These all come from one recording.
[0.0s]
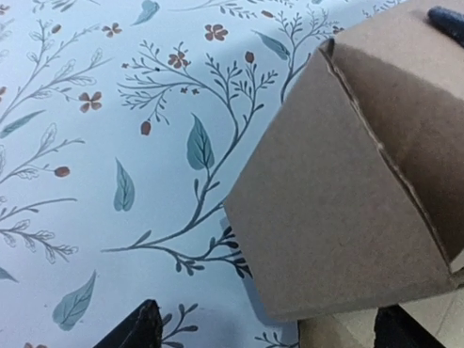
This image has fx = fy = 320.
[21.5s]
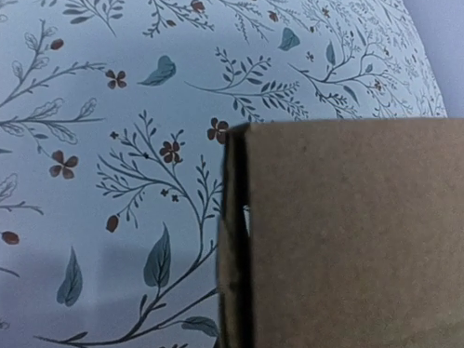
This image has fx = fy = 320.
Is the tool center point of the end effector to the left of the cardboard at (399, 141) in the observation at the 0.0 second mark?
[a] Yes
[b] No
a

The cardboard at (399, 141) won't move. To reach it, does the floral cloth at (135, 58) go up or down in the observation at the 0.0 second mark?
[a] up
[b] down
b

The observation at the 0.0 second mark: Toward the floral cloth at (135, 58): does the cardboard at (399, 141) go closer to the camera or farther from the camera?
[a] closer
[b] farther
b

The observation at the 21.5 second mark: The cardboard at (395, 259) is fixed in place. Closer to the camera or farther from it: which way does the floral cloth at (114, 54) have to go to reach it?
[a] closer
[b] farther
a

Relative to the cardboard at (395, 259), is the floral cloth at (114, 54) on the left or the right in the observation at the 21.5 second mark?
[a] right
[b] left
b

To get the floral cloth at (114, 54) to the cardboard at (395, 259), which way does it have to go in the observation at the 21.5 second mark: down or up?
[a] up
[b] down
b

